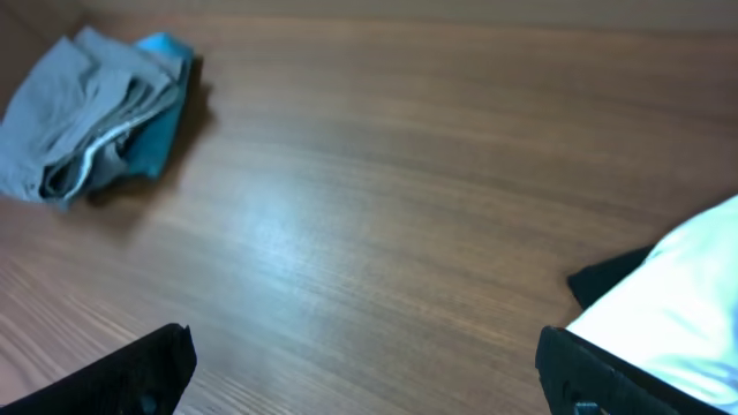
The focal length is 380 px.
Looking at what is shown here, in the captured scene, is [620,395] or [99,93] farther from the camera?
[99,93]

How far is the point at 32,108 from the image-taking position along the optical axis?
54.5cm

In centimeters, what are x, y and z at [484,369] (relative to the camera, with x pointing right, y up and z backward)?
(10.5, -14.4, -32.7)

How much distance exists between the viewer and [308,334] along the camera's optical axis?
0.381 m

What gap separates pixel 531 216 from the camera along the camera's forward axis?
1.215 ft

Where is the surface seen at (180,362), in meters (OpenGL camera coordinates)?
(-0.045, -0.038, -0.090)

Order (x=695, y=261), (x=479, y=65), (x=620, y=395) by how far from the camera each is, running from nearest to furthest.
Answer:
1. (x=620, y=395)
2. (x=695, y=261)
3. (x=479, y=65)

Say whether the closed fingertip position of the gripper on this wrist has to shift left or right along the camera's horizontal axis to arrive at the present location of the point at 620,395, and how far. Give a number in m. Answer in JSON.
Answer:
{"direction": "right", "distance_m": 0.046}

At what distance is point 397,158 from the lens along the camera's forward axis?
43.9 cm

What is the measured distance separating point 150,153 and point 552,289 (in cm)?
53.0

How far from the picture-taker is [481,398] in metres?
0.319

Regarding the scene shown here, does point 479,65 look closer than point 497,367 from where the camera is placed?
No

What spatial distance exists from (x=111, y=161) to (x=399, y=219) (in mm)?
377

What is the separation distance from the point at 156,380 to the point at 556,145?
411 mm

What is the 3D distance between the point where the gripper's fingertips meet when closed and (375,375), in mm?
283

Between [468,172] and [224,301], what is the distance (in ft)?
1.013

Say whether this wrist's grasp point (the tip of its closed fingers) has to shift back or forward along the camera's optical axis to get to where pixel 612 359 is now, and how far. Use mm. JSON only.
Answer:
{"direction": "back", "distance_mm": 21}

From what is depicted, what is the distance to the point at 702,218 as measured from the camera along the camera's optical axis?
1.055ft

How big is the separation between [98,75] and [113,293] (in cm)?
33.2

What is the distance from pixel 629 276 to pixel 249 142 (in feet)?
1.497

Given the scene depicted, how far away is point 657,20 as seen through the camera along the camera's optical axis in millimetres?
403

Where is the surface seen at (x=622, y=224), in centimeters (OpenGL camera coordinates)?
(23.9, -1.7, -34.5)

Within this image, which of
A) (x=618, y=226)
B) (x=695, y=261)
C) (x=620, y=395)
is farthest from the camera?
(x=618, y=226)

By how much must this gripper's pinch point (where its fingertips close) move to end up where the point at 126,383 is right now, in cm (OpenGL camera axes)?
(-4.5, 0.1, 2.5)

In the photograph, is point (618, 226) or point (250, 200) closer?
point (618, 226)

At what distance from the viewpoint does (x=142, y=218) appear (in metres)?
0.508

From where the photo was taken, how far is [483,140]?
418 mm
